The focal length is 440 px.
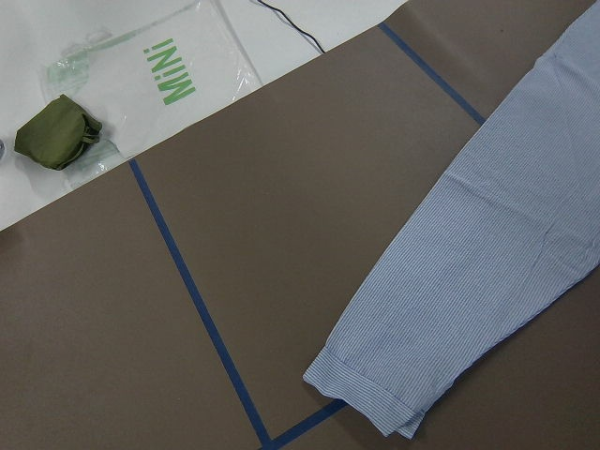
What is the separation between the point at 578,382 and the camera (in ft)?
1.327

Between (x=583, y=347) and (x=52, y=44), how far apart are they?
3.266ft

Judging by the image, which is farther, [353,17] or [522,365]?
[353,17]

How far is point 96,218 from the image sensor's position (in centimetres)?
55.3

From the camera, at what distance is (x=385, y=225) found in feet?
1.629

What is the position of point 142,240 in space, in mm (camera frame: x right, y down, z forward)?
(-193, 16, 530)

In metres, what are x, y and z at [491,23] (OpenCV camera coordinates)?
(0.264, -0.282, 0.601)

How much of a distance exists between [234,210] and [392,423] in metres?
0.290

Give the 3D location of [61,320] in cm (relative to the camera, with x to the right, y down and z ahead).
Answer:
(-27.5, 10.7, 50.1)

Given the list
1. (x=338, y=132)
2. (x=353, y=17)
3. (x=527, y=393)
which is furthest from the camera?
(x=353, y=17)

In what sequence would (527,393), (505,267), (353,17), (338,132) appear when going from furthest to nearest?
(353,17) → (338,132) → (505,267) → (527,393)

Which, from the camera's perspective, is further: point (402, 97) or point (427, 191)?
point (402, 97)

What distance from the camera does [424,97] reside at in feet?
1.853

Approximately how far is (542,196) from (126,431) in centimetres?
50.9

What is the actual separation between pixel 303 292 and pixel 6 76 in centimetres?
75.8

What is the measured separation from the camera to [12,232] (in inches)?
22.06

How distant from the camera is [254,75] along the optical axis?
75.3cm

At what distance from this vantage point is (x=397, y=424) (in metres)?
0.400

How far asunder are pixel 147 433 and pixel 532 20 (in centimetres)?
69.8

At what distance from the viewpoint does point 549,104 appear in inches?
20.96

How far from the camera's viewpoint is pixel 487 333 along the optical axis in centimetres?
43.0

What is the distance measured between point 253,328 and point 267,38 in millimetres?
552

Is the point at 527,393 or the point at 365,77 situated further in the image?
the point at 365,77
